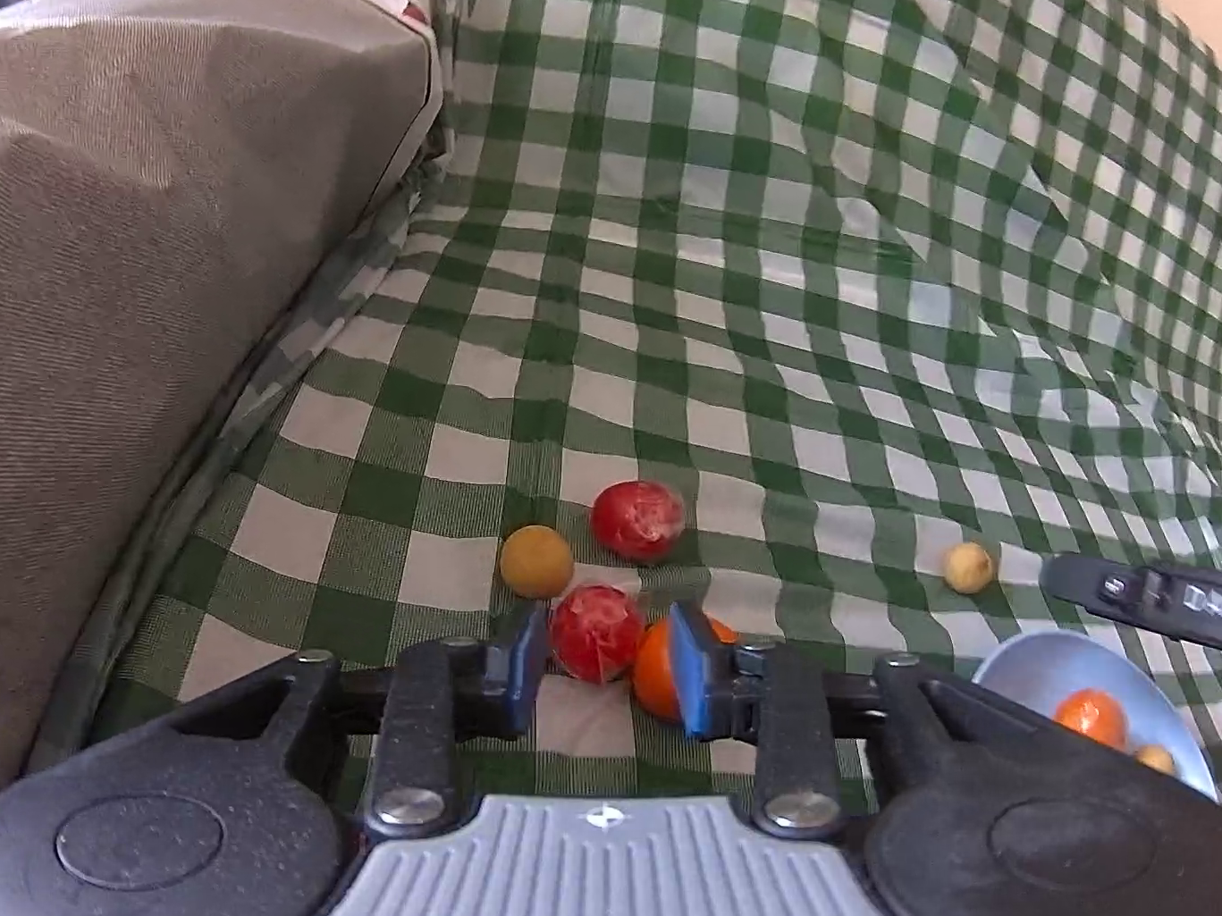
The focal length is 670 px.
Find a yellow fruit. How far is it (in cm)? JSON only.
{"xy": [535, 559], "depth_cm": 22.7}
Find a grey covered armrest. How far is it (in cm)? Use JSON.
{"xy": [91, 260], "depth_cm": 12.8}
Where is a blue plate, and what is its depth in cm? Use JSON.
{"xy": [1021, 667], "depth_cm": 24.6}
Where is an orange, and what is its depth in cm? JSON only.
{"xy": [1092, 716], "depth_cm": 21.6}
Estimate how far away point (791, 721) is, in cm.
7.9
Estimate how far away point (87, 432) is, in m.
0.139
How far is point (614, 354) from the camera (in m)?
0.354
